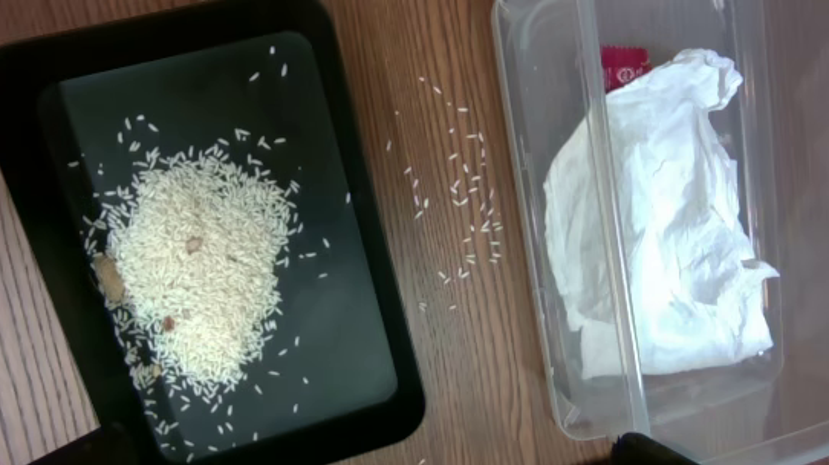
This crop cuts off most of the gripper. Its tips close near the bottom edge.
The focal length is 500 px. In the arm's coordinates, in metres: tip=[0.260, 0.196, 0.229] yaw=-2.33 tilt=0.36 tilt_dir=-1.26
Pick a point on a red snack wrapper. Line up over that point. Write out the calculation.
Red snack wrapper: at (626, 63)
Where the gripper would land: (309, 278)
Error right in the image ≈ 0.185 m
Error up in the image ≈ 0.132 m
Image right, in the arm's axes = (cos(yaw), sin(yaw)) = (cos(-2.33), sin(-2.33)) = (-0.688, -0.725)
Image up, in the arm's axes = (-sin(yaw), cos(yaw)) = (0.725, -0.688)
Move = error right * image right + error up * image up = 0.185 * (-0.688, -0.725) + 0.132 * (0.725, -0.688) = (-0.032, -0.225) m
Target = tip + move = (0.260, 0.196) + (-0.032, -0.225) = (0.228, -0.029) m
Distance to move = sqrt((-0.032)^2 + (-0.225)^2) = 0.227 m
Lined up before the move (within 0.02 m)? 0.227 >= 0.02, so no
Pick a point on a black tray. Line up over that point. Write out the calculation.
Black tray: at (164, 66)
Where the gripper would land: (309, 278)
Error right in the image ≈ -0.084 m
Error up in the image ≈ 0.128 m
Image right, in the arm's axes = (cos(yaw), sin(yaw)) = (cos(-2.33), sin(-2.33)) = (-0.688, -0.725)
Image up, in the arm's axes = (-sin(yaw), cos(yaw)) = (0.725, -0.688)
Move = error right * image right + error up * image up = -0.084 * (-0.688, -0.725) + 0.128 * (0.725, -0.688) = (0.151, -0.027) m
Target = tip + move = (0.260, 0.196) + (0.151, -0.027) = (0.411, 0.169) m
Distance to move = sqrt(0.151^2 + (-0.027)^2) = 0.153 m
Lined up before the move (within 0.02 m)? 0.153 >= 0.02, so no
